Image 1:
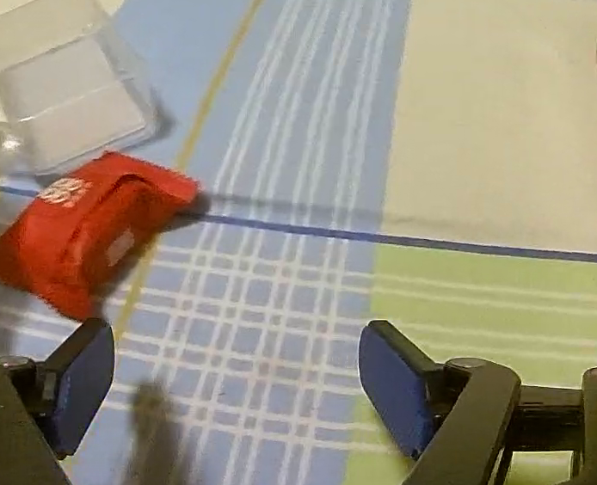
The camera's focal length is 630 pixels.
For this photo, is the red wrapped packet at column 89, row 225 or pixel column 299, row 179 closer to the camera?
red wrapped packet at column 89, row 225
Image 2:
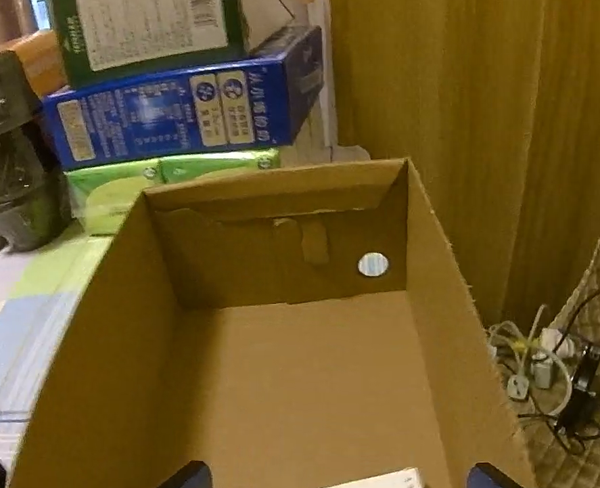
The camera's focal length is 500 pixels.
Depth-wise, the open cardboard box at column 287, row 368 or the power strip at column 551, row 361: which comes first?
open cardboard box
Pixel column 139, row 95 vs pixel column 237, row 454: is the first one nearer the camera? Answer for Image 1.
no
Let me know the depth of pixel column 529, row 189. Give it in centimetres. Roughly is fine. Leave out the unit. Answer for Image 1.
23
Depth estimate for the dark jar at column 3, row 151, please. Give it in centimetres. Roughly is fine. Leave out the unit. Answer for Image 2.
53
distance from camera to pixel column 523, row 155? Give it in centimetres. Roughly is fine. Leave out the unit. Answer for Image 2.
74
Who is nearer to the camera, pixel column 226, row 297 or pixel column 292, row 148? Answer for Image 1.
pixel column 226, row 297
